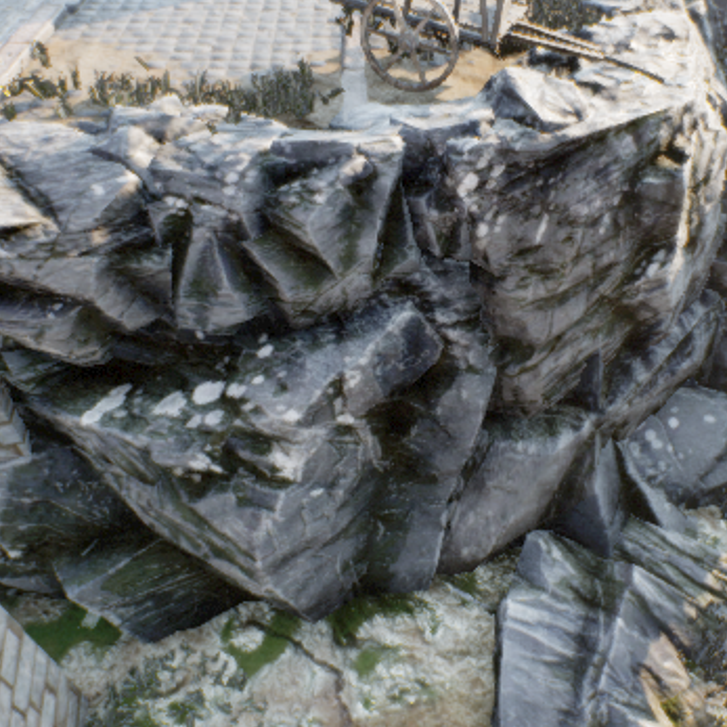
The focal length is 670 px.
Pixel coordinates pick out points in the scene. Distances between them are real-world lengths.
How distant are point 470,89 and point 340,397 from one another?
13.2 ft

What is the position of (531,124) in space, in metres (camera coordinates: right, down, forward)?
(1.78, -2.54, 6.71)

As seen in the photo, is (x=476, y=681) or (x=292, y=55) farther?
(x=476, y=681)

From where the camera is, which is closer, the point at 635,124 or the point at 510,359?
the point at 635,124

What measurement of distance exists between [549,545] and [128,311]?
24.6 feet

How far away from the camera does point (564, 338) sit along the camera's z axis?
27.5 feet

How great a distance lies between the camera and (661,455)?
38.1 ft

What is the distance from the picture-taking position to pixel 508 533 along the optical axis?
10262 mm

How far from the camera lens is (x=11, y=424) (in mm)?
8330

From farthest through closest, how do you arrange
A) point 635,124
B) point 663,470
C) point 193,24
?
1. point 663,470
2. point 193,24
3. point 635,124

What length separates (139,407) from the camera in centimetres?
823

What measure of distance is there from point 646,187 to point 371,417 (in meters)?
4.22

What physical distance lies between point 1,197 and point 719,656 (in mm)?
11000

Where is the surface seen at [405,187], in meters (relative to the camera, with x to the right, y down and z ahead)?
(0.48, -1.93, 7.10)

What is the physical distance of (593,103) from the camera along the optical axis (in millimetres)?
7026

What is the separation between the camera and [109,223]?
6.55 metres

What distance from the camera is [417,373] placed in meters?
8.18

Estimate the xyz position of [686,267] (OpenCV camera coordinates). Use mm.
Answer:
(4841, -1453, 9406)

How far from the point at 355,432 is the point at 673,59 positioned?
5.99m

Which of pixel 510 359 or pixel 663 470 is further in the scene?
pixel 663 470

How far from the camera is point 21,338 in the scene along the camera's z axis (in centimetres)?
707

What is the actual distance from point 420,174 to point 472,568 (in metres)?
6.48

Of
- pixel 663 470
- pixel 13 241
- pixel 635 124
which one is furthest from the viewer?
pixel 663 470
